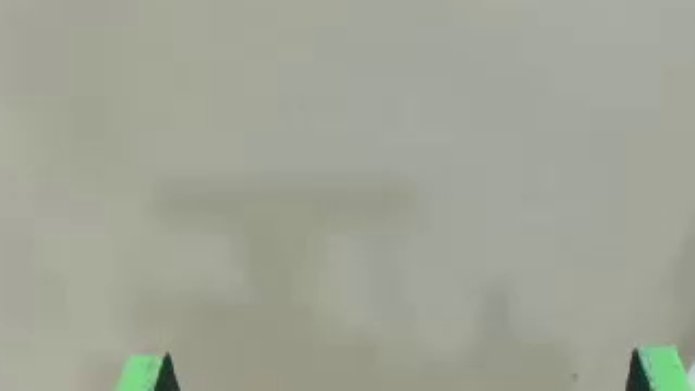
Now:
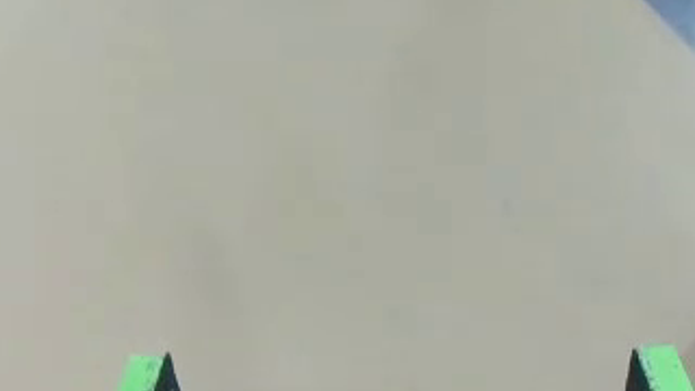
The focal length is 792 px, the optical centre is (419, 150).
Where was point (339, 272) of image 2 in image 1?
[134, 52]
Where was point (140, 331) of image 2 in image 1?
out of view
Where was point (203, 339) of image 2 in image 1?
out of view
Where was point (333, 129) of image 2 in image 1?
out of view
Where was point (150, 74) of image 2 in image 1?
out of view
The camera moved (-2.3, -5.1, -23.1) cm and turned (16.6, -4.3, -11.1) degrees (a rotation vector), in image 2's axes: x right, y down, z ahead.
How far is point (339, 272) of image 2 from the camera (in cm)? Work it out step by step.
In image 1: (134, 52)
Lens distortion: too large to triangulate
Depth: about 48.0 cm
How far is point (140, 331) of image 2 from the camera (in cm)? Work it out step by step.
In image 1: out of view, so can't triangulate
Depth: about 44.5 cm
